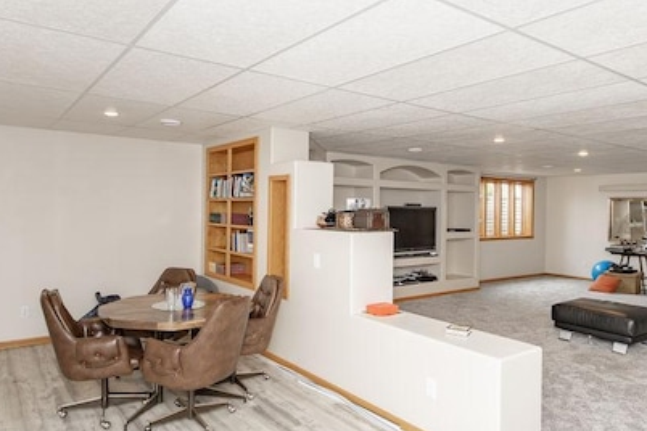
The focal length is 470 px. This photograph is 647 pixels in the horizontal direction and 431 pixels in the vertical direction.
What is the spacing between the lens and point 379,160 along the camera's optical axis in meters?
7.57

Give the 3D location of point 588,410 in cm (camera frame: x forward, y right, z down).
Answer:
(368, 203, 150)

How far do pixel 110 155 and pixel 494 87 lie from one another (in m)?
4.33

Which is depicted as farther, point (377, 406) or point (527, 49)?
point (377, 406)

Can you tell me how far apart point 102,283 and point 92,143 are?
1626mm

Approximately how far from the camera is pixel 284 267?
15.4 ft

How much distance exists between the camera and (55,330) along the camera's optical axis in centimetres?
329

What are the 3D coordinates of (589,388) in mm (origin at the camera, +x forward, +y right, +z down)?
(4123, 2291, 1488)

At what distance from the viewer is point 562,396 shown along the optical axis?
3942mm

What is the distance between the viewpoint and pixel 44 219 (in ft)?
16.8

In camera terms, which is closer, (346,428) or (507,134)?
(346,428)

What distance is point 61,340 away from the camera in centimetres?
329

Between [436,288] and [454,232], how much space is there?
1.16 metres

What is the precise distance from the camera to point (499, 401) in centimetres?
274

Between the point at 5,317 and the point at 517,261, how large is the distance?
30.7 feet

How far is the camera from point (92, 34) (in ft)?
7.30

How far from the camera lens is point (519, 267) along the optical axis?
34.3ft

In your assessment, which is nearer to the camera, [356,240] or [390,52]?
[390,52]

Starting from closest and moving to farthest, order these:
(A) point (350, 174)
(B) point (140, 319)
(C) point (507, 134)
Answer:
(B) point (140, 319), (C) point (507, 134), (A) point (350, 174)

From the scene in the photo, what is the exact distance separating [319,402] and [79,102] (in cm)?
304

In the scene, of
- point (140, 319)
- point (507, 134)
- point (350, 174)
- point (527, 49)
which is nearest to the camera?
point (527, 49)

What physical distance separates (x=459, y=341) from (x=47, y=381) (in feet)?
11.5

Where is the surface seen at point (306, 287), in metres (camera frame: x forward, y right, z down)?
(4.36, -0.16, 0.66)
